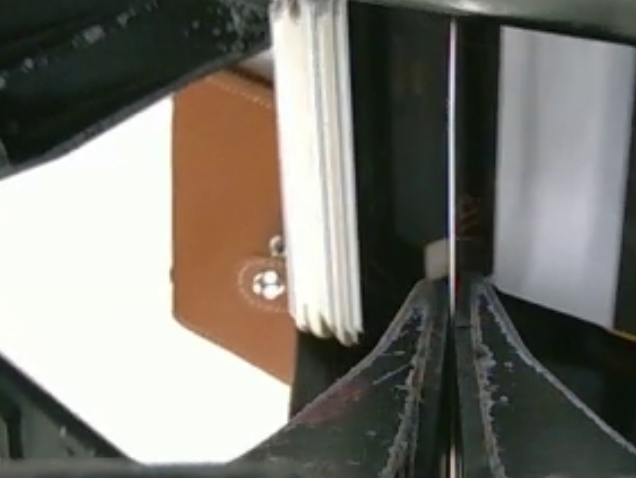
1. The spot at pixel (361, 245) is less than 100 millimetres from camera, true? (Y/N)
N
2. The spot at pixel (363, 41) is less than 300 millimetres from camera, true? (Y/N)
Y
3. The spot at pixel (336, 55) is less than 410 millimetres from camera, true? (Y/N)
Y
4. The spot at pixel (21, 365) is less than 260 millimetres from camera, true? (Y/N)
N
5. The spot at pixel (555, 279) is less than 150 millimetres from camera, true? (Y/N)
N
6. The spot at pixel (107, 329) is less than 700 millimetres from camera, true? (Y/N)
Y
